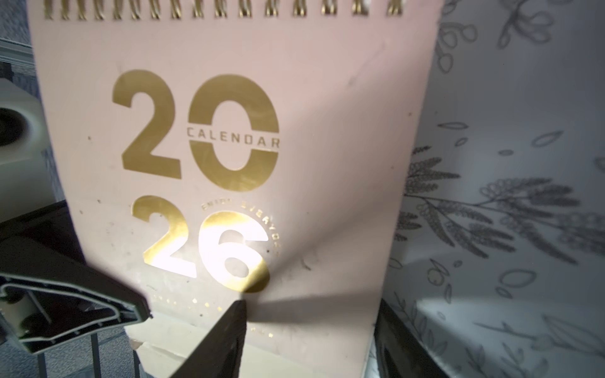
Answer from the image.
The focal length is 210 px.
Checking the point at column 228, row 291 against the point at column 549, row 191, the farther from the camera turns out to be the point at column 228, row 291.
The segment joining the point at column 339, row 295 and the point at column 491, row 144 has a length of 7.0 centimeters.
The distance between the lens and the point at column 446, row 220 is 7.8 centimeters.
The point at column 339, row 295 sits 8.2 centimeters from the camera.
The point at column 71, row 40 lies at roughly 7.5 centimeters from the camera.
The straight-line distance between the point at column 228, row 291 and the point at column 446, row 220 is 9.3 centimeters.
